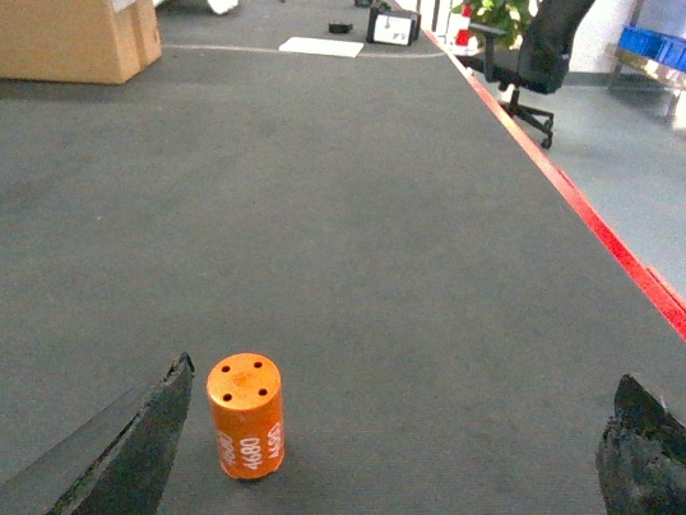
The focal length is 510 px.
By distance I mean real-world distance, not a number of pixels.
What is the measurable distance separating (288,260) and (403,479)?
0.278m

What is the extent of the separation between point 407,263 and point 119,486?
0.515 metres

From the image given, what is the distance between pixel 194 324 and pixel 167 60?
3.134 ft

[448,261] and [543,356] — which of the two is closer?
[543,356]

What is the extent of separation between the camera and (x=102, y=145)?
0.797 m

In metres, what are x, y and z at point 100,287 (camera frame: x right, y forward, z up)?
(-0.240, 0.505, -0.030)

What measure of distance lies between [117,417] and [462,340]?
0.417 m

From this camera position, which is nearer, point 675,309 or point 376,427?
point 376,427

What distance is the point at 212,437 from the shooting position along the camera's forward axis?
1.196 feet

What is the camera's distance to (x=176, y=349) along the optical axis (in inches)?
17.29

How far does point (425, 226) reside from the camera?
643 mm

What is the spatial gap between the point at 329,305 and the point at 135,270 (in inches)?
8.19

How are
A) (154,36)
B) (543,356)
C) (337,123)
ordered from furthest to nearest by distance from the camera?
(154,36) → (337,123) → (543,356)

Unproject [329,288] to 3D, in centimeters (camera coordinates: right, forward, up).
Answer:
(-1.4, 52.3, -3.2)

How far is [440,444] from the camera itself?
37.4 cm

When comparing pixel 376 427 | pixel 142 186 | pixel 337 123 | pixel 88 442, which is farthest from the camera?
pixel 337 123

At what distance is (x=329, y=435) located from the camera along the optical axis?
0.374 meters

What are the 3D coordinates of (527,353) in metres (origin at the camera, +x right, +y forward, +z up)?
(0.165, 0.459, -0.086)

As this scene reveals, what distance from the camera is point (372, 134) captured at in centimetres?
89.5

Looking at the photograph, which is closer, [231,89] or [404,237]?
[404,237]

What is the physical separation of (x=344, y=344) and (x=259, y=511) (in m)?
0.164

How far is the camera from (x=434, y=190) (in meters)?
0.731

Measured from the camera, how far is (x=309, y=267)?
55.3cm
